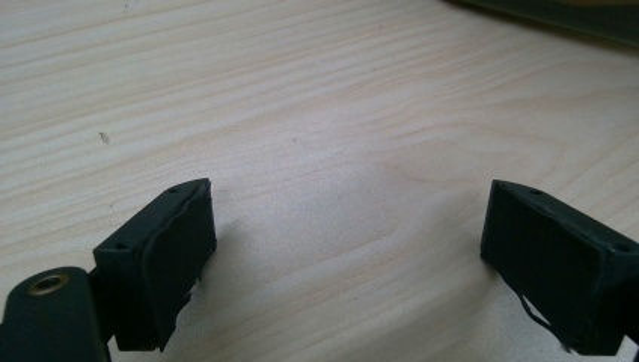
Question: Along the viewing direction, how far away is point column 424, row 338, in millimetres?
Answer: 90 mm

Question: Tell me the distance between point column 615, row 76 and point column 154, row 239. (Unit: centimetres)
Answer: 17.9 cm

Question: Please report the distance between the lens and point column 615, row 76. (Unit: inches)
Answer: 5.3 in

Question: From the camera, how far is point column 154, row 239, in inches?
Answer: 2.5 in

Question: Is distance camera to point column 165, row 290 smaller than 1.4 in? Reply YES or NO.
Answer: NO

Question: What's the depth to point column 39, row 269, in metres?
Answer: 0.101 m

